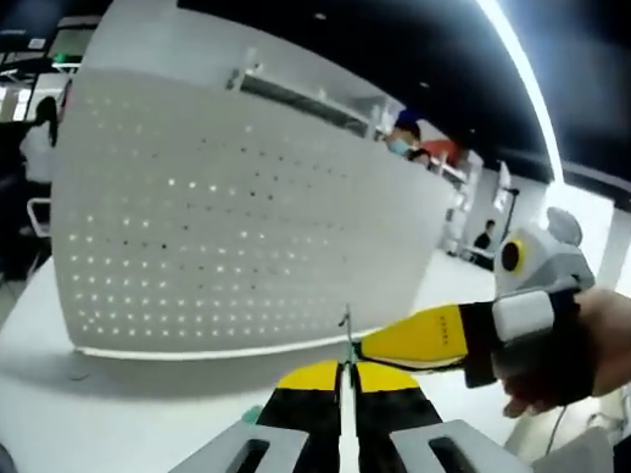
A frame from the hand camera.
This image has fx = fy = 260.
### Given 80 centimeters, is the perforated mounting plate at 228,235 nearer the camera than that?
Yes.

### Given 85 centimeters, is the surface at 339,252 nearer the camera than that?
Yes.

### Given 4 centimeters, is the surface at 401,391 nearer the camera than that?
No.

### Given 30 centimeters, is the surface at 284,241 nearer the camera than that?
No.

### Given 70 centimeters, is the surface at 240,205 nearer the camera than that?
Yes.

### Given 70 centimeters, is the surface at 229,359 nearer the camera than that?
Yes.

